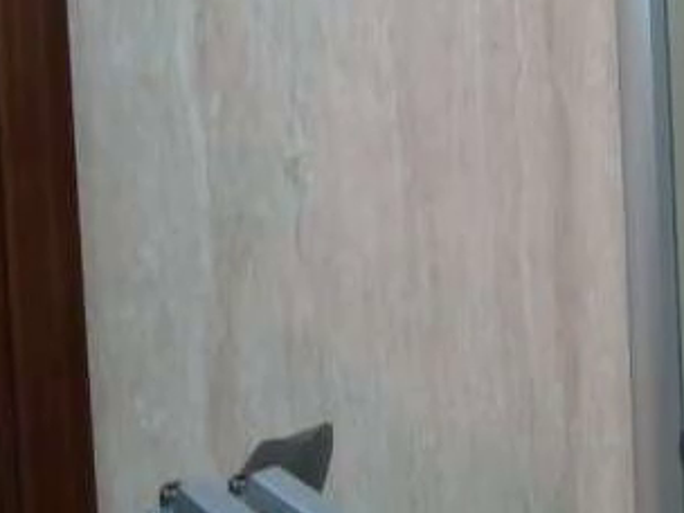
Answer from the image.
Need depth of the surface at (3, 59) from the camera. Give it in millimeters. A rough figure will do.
477 mm
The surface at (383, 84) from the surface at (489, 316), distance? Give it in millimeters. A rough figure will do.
178 mm
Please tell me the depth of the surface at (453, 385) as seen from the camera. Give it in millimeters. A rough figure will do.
619 mm
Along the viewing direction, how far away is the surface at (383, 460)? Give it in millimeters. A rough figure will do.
595 mm
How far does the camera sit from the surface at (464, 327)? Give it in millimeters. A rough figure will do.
624 mm
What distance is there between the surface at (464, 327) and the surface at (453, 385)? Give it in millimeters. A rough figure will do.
38 mm
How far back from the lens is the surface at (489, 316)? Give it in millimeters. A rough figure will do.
633 mm
